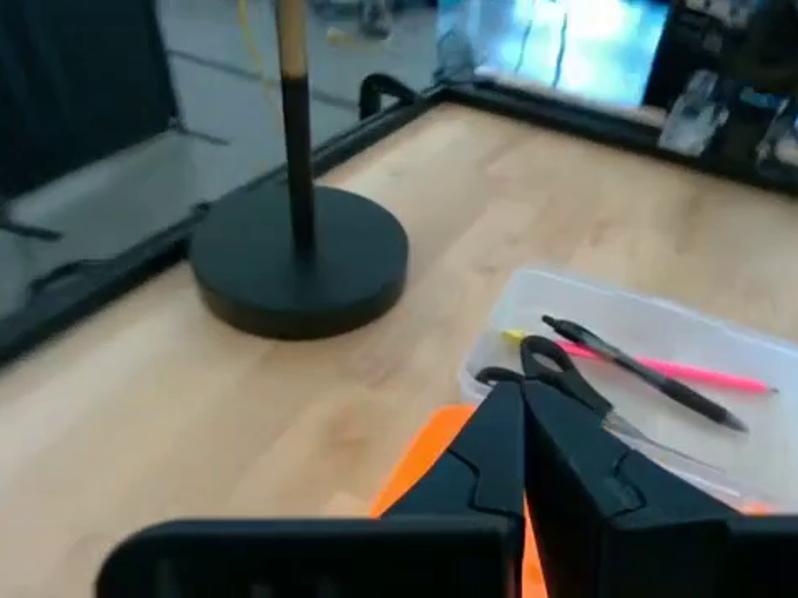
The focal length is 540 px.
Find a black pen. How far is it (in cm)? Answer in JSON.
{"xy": [680, 392], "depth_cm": 33.1}
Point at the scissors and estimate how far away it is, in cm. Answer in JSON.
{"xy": [547, 364], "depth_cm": 34.0}
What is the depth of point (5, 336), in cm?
31.3
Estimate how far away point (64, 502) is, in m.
0.260
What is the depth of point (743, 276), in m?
0.461
